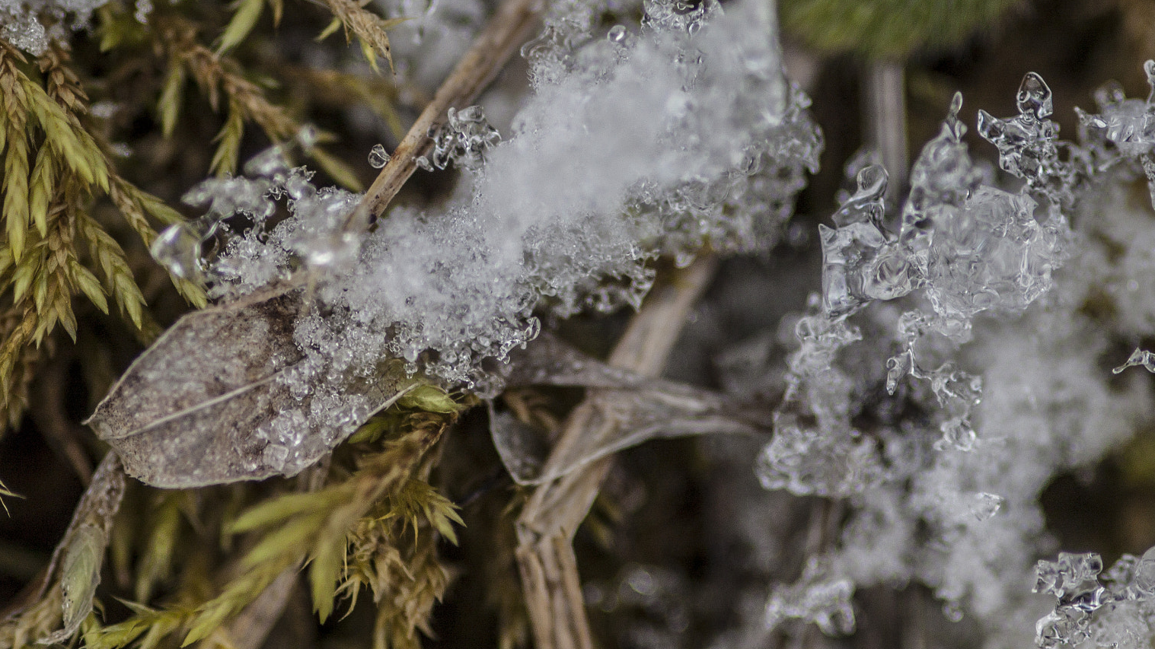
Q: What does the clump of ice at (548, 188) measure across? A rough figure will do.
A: About 0.01 m, judging by the image.
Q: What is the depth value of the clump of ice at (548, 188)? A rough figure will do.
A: The depth is 0.04 m.
